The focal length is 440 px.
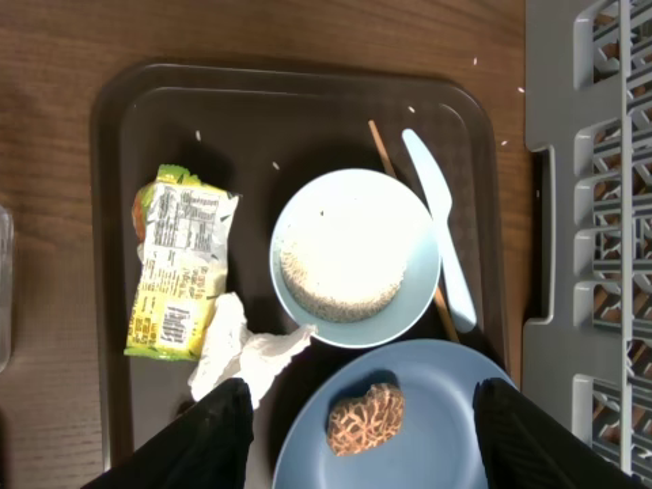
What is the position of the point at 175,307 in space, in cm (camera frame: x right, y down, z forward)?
(-9.2, 3.9, 28.3)

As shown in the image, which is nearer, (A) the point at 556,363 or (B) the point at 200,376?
(B) the point at 200,376

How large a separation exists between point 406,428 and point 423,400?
0.083ft

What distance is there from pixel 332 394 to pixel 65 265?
7.85 inches

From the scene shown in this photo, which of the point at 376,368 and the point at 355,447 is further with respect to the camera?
the point at 376,368

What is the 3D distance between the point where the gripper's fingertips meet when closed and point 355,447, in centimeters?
24.2

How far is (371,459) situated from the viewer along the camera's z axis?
1.104 ft

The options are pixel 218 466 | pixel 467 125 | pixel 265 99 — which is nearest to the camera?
pixel 218 466

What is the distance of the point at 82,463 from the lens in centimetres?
29.7

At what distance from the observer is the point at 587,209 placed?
32.6 centimetres

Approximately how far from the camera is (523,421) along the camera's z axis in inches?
2.75

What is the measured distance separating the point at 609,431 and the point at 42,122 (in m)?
0.459

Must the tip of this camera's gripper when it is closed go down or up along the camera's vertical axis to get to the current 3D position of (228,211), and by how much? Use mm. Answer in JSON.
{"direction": "up", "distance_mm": 55}

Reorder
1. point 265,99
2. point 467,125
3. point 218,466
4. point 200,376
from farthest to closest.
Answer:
point 467,125
point 265,99
point 200,376
point 218,466

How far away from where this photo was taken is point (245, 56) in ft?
1.095

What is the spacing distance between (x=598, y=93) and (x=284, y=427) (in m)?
0.340

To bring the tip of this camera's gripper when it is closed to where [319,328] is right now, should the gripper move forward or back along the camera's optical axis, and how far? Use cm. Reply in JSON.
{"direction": "forward", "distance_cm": 20.2}

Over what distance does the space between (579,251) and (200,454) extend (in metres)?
0.336

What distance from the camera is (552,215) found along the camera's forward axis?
13.68 inches

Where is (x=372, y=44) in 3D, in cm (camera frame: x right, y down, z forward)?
(3.9, -16.4, 35.7)

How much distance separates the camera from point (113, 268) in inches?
12.04

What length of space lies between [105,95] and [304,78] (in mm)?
138

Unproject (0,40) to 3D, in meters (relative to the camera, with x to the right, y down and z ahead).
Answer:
(-0.207, -0.131, 0.301)

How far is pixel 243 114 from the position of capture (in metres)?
0.329

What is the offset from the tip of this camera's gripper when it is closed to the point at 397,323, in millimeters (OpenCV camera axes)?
(43, 22, 212)

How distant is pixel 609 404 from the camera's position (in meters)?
0.298

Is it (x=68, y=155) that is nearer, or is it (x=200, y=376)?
(x=200, y=376)
